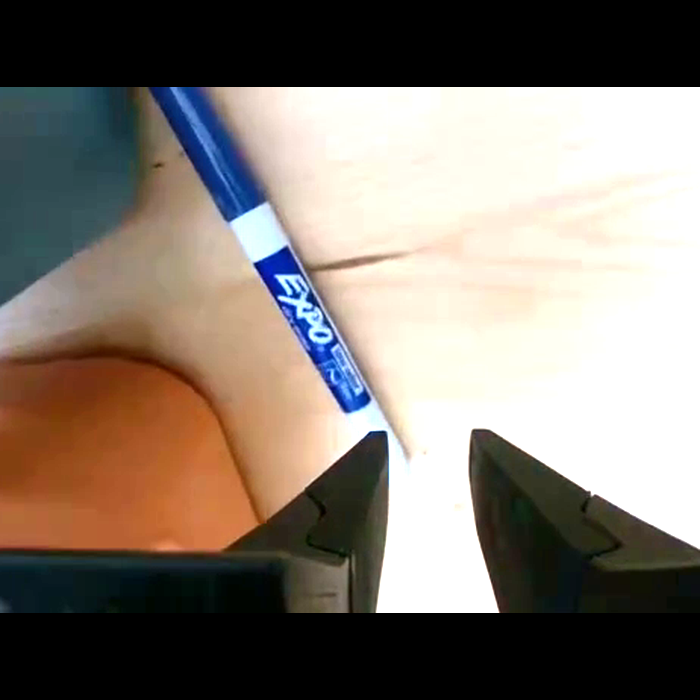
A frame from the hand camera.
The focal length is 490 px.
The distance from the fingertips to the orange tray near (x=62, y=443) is 3.1 inches.
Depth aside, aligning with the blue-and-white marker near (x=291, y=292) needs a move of 1.2 inches left and 1.2 inches up.
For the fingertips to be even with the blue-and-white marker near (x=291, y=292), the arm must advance 1.2 inches.
